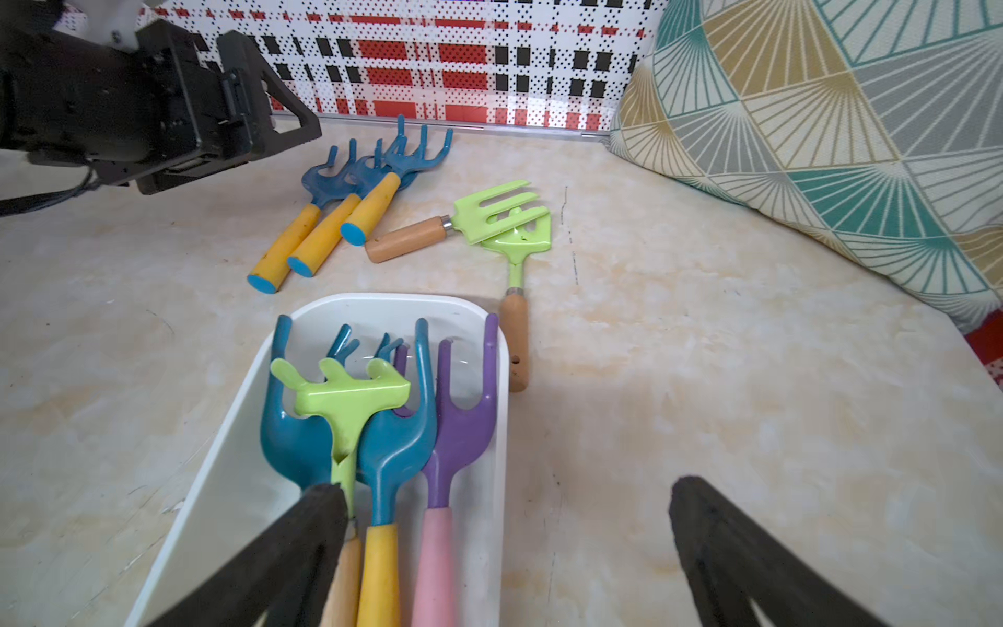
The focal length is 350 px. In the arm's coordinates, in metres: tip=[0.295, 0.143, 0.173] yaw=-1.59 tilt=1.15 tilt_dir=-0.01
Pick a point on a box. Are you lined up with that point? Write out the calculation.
Box: at (379, 300)
Where the gripper would land, going straight down: (508, 571)
Error right in the image ~ -0.094 m
Error up in the image ~ 0.145 m
Image right, in the arm's axes = (cos(yaw), sin(yaw)) = (cos(-1.59), sin(-1.59)) = (-0.019, -1.000)
Image up, in the arm's axes = (-sin(yaw), cos(yaw)) = (1.000, -0.019)
Move = error right * image right + error up * image up = -0.094 * (-0.019, -1.000) + 0.145 * (1.000, -0.019) = (0.147, 0.091) m
Target = tip + move = (0.295, 0.143) + (0.147, 0.091) = (0.442, 0.234) m
Length of the move = sqrt(0.147**2 + 0.091**2) = 0.173 m
Lined up (within 0.02 m)? 0.173 >= 0.02, so no
